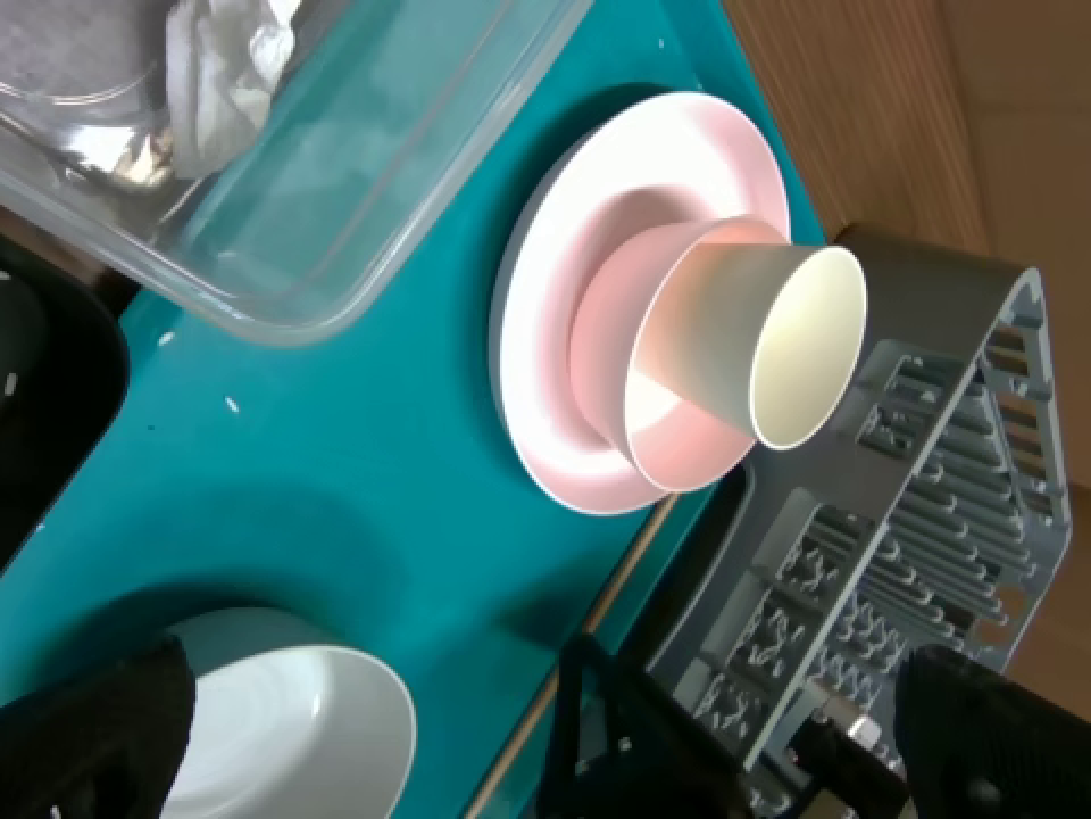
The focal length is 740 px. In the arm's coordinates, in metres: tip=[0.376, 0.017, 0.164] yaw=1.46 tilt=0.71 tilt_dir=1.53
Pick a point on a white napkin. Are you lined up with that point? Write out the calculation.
White napkin: pixel (230, 35)
Where the gripper would land, going straight down: (161, 344)
Gap right in the image ≈ 0.018 m
Gap up in the image ≈ 0.081 m
Image right, in the arm's axes = (cos(yaw), sin(yaw)) = (cos(1.46), sin(1.46)) = (0.111, 0.994)
Image up, in the arm's axes = (-sin(yaw), cos(yaw)) = (-0.994, 0.111)
Move = gap right × image right + gap up × image up = 0.018 × (0.111, 0.994) + 0.081 × (-0.994, 0.111) = (-0.079, 0.027) m
New position = tip + move = (0.376, 0.017) + (-0.079, 0.027) = (0.297, 0.044) m
Distance to move = √((-0.079)² + 0.027²) = 0.083 m
Lined up (within 0.02 m)? 0.083 ≥ 0.02, so no
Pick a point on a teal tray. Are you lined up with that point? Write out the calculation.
Teal tray: pixel (310, 508)
Where the gripper would land, going straight down: (161, 344)
Gap right in the image ≈ 0.038 m
Gap up in the image ≈ -0.070 m
Image right, in the arm's axes = (cos(yaw), sin(yaw)) = (cos(1.46), sin(1.46)) = (0.111, 0.994)
Image up, in the arm's axes = (-sin(yaw), cos(yaw)) = (-0.994, 0.111)
Move = gap right × image right + gap up × image up = 0.038 × (0.111, 0.994) + (-0.070) × (-0.994, 0.111) = (0.074, 0.030) m
New position = tip + move = (0.376, 0.017) + (0.074, 0.030) = (0.450, 0.047) m
Distance to move = √(0.074² + 0.030²) = 0.080 m
Lined up (within 0.02 m)? 0.080 ≥ 0.02, so no
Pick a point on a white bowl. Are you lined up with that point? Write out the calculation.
White bowl: pixel (301, 747)
Where the gripper would land, going straight down: (161, 344)
Gap right in the image ≈ 0.019 m
Gap up in the image ≈ -0.167 m
Image right, in the arm's axes = (cos(yaw), sin(yaw)) = (cos(1.46), sin(1.46)) = (0.111, 0.994)
Image up, in the arm's axes = (-sin(yaw), cos(yaw)) = (-0.994, 0.111)
Move = gap right × image right + gap up × image up = 0.019 × (0.111, 0.994) + (-0.167) × (-0.994, 0.111) = (0.168, 0.000) m
New position = tip + move = (0.376, 0.017) + (0.168, 0.000) = (0.544, 0.017) m
Distance to move = √(0.168² + 0.000²) = 0.168 m
Lined up (within 0.02 m)? 0.168 ≥ 0.02, so no
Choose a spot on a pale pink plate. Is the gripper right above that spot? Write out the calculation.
Pale pink plate: pixel (673, 162)
Where the gripper would land, going straight down: (161, 344)
Gap right in the image ≈ 0.204 m
Gap up in the image ≈ 0.042 m
Image right, in the arm's axes = (cos(yaw), sin(yaw)) = (cos(1.46), sin(1.46)) = (0.111, 0.994)
Image up, in the arm's axes = (-sin(yaw), cos(yaw)) = (-0.994, 0.111)
Move = gap right × image right + gap up × image up = 0.204 × (0.111, 0.994) + 0.042 × (-0.994, 0.111) = (-0.019, 0.207) m
New position = tip + move = (0.376, 0.017) + (-0.019, 0.207) = (0.357, 0.224) m
Distance to move = √((-0.019)² + 0.207²) = 0.208 m
Lined up (within 0.02 m)? 0.208 ≥ 0.02, so no
